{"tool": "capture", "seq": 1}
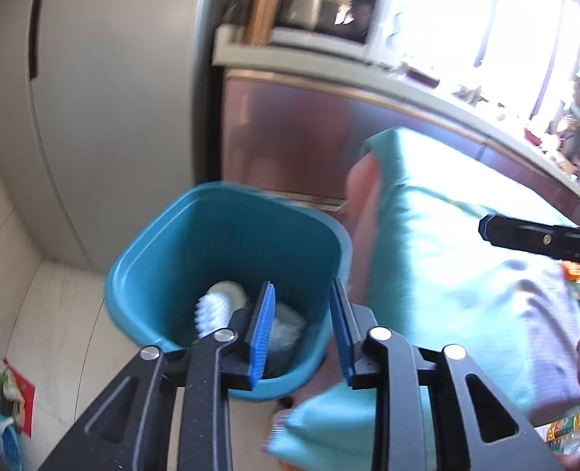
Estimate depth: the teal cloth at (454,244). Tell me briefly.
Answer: Looks like 18.3 centimetres.
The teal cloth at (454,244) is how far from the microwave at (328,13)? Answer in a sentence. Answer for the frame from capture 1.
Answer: The distance is about 66.7 centimetres.
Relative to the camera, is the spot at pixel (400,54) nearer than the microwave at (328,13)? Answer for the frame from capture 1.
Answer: no
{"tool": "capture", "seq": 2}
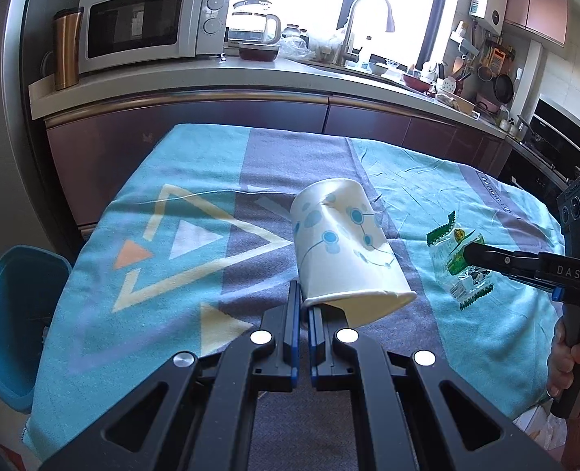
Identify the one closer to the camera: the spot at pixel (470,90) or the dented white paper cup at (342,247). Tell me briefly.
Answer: Looks like the dented white paper cup at (342,247).
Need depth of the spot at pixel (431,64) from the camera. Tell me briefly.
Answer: Somewhere near 120.7 centimetres.
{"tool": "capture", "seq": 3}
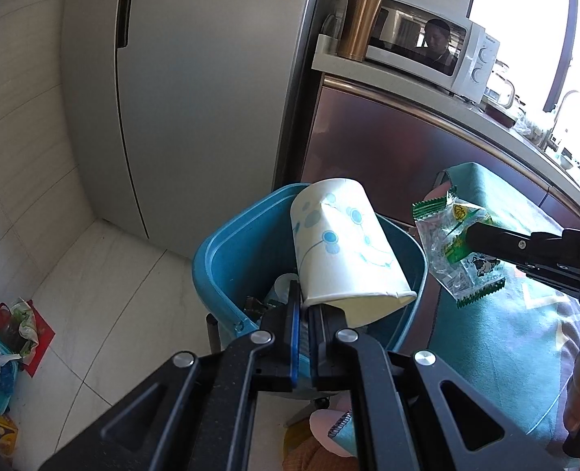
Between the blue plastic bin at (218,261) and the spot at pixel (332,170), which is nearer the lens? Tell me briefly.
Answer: The blue plastic bin at (218,261).
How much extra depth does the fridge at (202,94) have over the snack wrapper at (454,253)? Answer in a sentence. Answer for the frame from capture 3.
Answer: It's 34.0 centimetres deeper.
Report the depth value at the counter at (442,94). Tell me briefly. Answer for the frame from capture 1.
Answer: Roughly 45.2 centimetres from the viewpoint.
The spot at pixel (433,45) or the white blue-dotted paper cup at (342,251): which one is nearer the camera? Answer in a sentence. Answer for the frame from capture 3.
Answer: The nearer one is the white blue-dotted paper cup at (342,251).
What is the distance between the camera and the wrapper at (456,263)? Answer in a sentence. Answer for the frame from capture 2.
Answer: It's roughly 16.9 centimetres from the lens.
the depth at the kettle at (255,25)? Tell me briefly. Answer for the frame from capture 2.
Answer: Looks like 68.7 centimetres.
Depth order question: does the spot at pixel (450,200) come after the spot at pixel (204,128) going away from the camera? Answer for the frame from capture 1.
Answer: no
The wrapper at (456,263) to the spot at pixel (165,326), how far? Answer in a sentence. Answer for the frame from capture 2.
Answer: The distance is about 21.9 centimetres.
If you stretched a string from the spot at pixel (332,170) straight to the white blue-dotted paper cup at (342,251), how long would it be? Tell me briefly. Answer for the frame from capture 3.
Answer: Best guess: 54.9 centimetres.
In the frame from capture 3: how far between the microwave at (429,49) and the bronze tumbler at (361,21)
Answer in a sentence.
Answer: The distance is about 24.3 centimetres.
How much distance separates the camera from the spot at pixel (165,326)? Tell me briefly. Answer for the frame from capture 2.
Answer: Looks like 14.0 centimetres.
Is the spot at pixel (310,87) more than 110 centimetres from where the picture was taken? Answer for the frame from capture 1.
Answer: no
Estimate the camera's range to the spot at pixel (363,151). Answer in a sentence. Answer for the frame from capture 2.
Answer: Its depth is about 38.2 centimetres.
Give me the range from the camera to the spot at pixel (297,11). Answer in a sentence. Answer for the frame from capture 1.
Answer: The camera is 47.0 centimetres from the spot at pixel (297,11).
